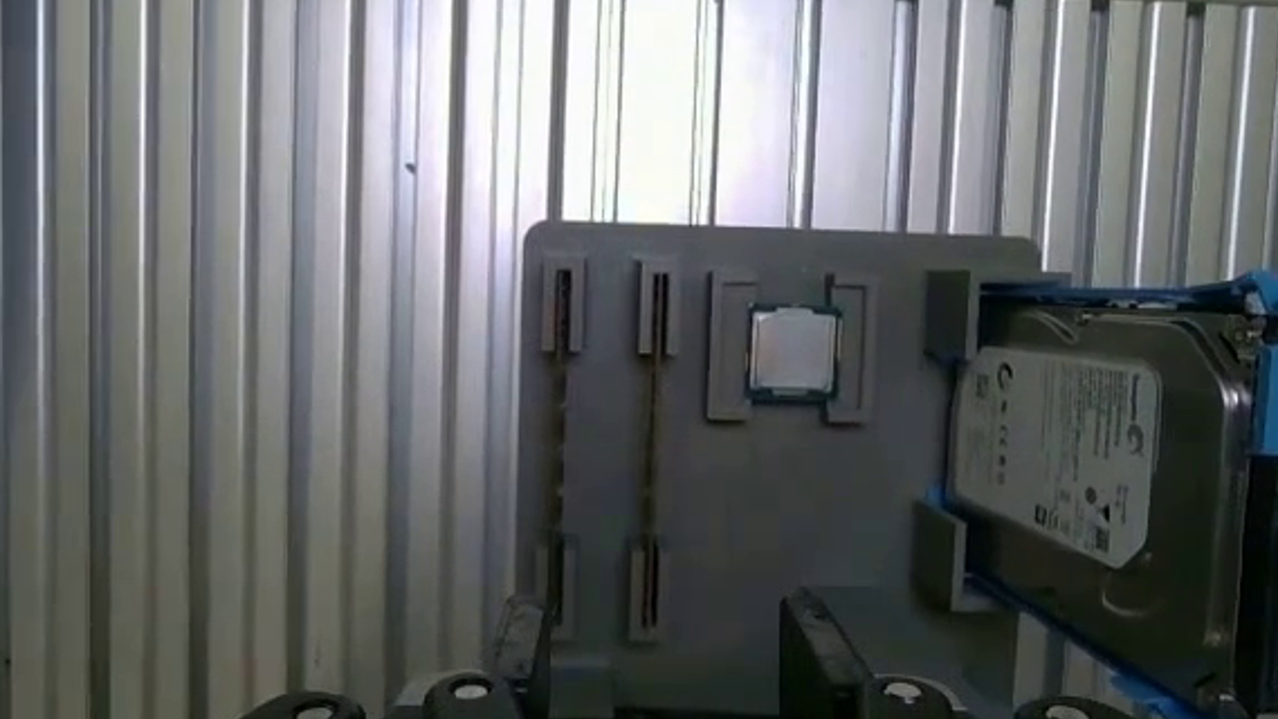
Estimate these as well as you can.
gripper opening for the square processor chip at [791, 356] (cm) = 3.2
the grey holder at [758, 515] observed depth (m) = 0.356
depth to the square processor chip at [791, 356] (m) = 0.340
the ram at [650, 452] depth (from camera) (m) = 0.350
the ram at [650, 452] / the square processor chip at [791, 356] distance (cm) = 6.7
